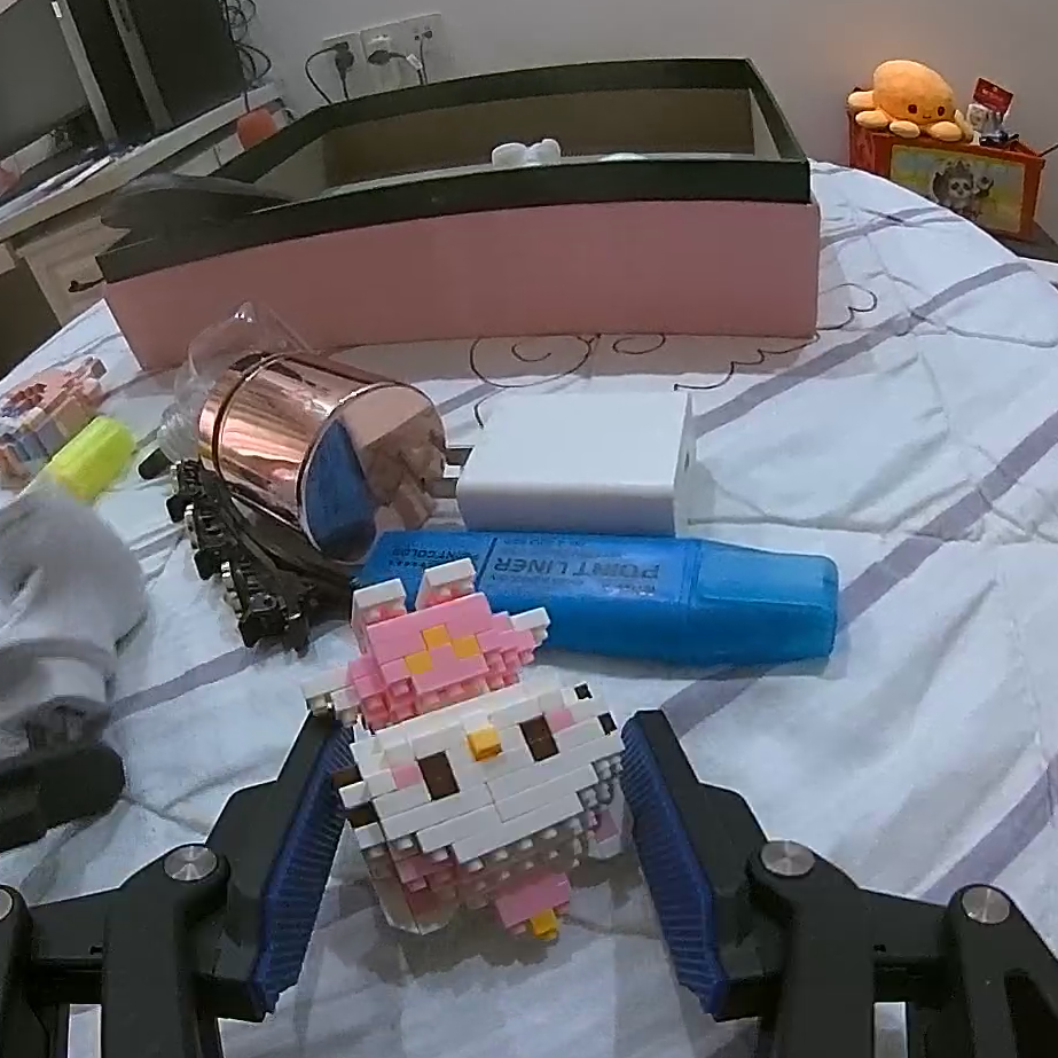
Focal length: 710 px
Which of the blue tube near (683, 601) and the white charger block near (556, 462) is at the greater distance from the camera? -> white charger block
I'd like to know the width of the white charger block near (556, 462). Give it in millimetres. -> 49
